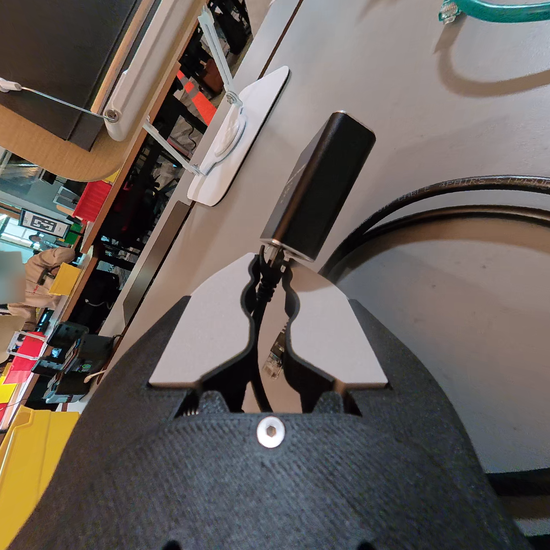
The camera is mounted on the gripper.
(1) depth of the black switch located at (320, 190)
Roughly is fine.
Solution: about 9 centimeters
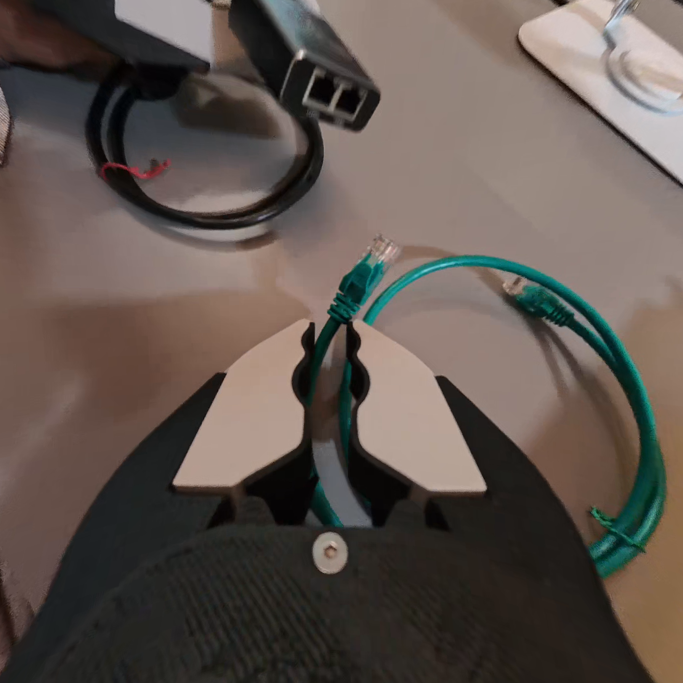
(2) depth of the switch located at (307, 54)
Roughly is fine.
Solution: about 12 centimeters
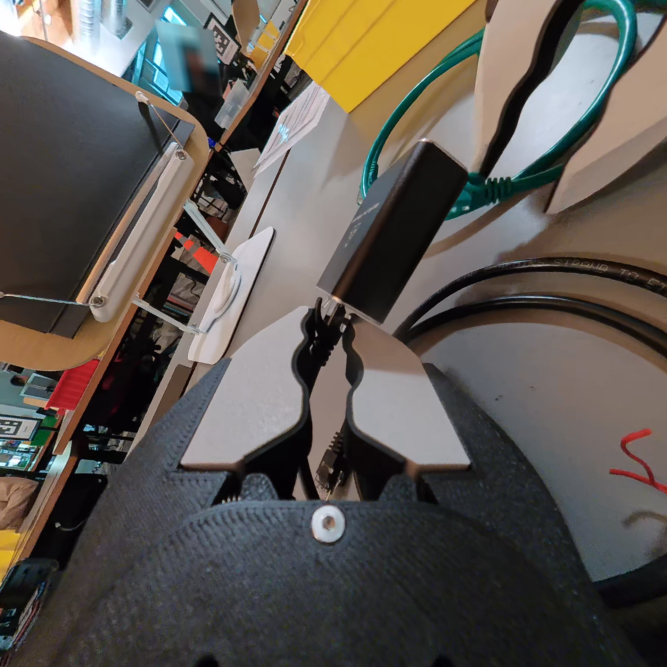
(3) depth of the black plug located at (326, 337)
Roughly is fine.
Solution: about 12 centimeters
